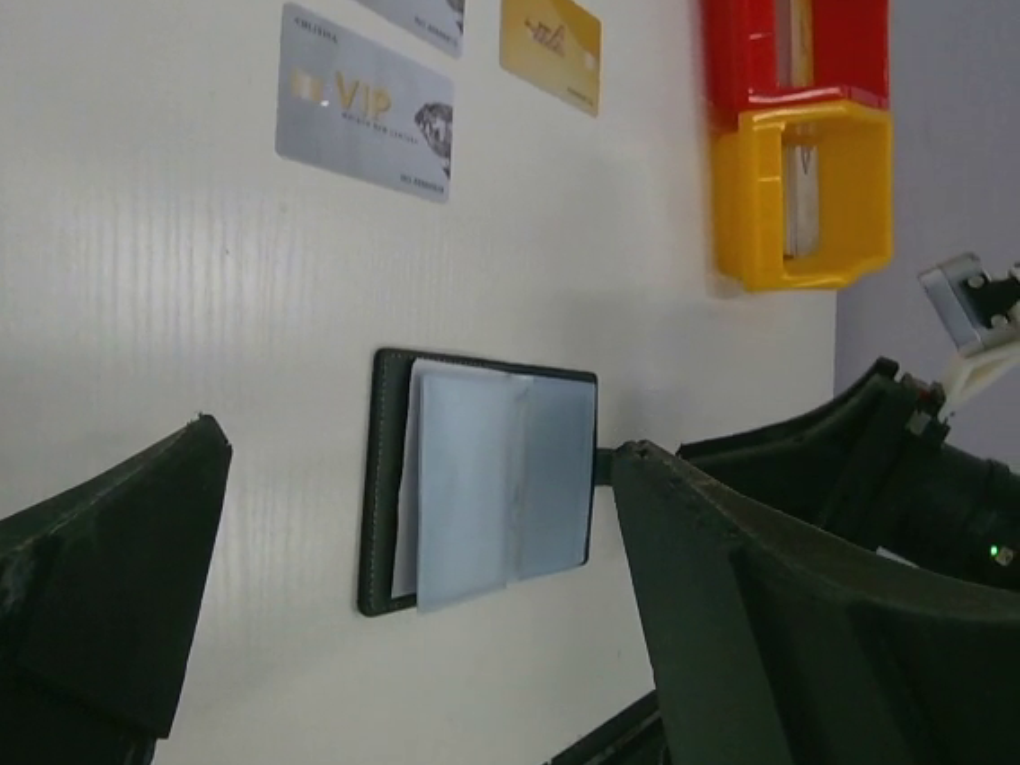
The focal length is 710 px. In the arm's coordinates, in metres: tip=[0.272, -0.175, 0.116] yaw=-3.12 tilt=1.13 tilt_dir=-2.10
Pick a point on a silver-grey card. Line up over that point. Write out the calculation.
Silver-grey card: pixel (363, 112)
Where the gripper would land: (188, 430)
Offset right in the image ≈ 0.068 m
Offset up in the image ≈ 0.117 m
Image right, in the arm's axes = (cos(yaw), sin(yaw)) = (cos(-3.12), sin(-3.12)) = (-1.000, -0.022)
Image up, in the arm's axes = (-sin(yaw), cos(yaw)) = (0.022, -1.000)
Move = offset right · image right + offset up · image up = 0.068 · (-1.000, -0.022) + 0.117 · (0.022, -1.000) = (-0.065, -0.118) m
New position = tip + move = (0.272, -0.175) + (-0.065, -0.118) = (0.207, -0.293) m
Length of the move = √((-0.065)² + (-0.118)²) = 0.135 m
Lined up already (within 0.02 m)? 0.135 ≥ 0.02, so no
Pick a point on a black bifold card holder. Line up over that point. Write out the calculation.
Black bifold card holder: pixel (483, 448)
Where the gripper would land: (188, 430)
Offset right in the image ≈ 0.129 m
Offset up in the image ≈ -0.015 m
Image right, in the arm's axes = (cos(yaw), sin(yaw)) = (cos(-3.12), sin(-3.12)) = (-1.000, -0.022)
Image up, in the arm's axes = (-sin(yaw), cos(yaw)) = (0.022, -1.000)
Move = offset right · image right + offset up · image up = 0.129 · (-1.000, -0.022) + (-0.015) · (0.022, -1.000) = (-0.129, 0.012) m
New position = tip + move = (0.272, -0.175) + (-0.129, 0.012) = (0.143, -0.163) m
Length of the move = √((-0.129)² + 0.012²) = 0.130 m
Lined up already (within 0.02 m)? 0.130 ≥ 0.02, so no
